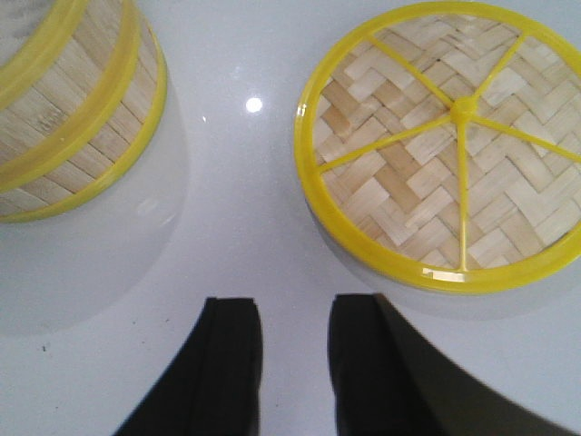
Query: Give me the range from the camera to the spot at pixel (329, 302).
a) 18.8 cm
b) 49.2 cm
c) 30.4 cm
d) 79.7 cm
Result: c
Query: Find the depth of the spot at pixel (51, 352).
a) 31.2 cm
b) 135.2 cm
c) 281.6 cm
d) 64.9 cm
Result: a
Query: Range to the spot at pixel (322, 73)?
a) 33.4 cm
b) 16.3 cm
c) 23.3 cm
d) 11.3 cm
Result: a
Query: Need depth of the spot at pixel (129, 159) from the camera.
a) 33.9 cm
b) 81.5 cm
c) 52.5 cm
Result: a
Query: Tell me how far into the scene the spot at pixel (209, 221) sits, measured from the camera.
a) 33.0 cm
b) 47.3 cm
c) 68.0 cm
d) 23.0 cm
Result: a
Query: Is the separation between the spot at pixel (502, 39) and the camera under 60 cm?
a) Yes
b) No
Result: a
